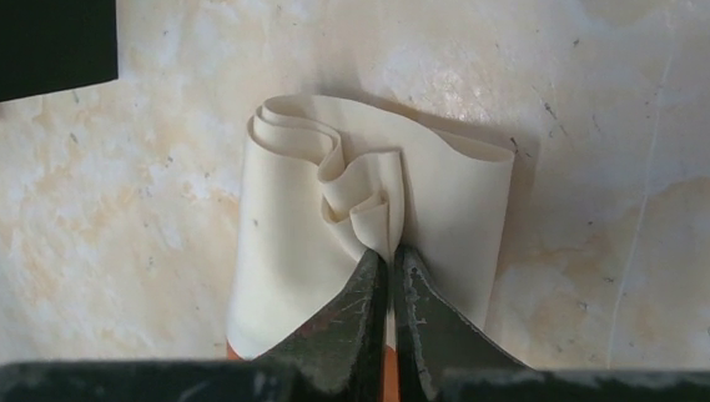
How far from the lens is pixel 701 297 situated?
10.4 cm

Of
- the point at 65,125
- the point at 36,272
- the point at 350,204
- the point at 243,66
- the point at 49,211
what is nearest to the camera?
the point at 350,204

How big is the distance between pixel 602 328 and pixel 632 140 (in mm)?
46

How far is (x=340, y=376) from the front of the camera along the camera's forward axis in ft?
0.23

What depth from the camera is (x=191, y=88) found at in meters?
0.19

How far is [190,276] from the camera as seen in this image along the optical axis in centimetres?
23.8

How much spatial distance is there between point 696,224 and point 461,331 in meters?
0.05

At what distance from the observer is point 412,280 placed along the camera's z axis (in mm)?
116

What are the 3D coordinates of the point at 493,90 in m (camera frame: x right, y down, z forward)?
(0.031, -0.025, 0.118)

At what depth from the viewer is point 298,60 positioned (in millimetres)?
153

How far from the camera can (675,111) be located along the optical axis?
9.5 centimetres

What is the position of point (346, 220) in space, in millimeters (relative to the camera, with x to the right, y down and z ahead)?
(-2, 5, 149)

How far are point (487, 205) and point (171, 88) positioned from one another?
5.02 inches

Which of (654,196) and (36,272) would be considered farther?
(36,272)

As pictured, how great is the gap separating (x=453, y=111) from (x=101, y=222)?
0.21 m

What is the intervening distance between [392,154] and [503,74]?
3.5 cm

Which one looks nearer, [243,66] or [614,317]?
[614,317]

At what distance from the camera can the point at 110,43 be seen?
20.9 centimetres

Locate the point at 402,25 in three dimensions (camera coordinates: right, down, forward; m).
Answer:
(0.011, -0.042, 0.127)

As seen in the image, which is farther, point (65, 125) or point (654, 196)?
point (65, 125)

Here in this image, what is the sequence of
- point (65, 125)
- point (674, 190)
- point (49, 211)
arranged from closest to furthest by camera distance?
point (674, 190) < point (65, 125) < point (49, 211)

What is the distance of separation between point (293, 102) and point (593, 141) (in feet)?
0.26

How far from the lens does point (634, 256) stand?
110mm
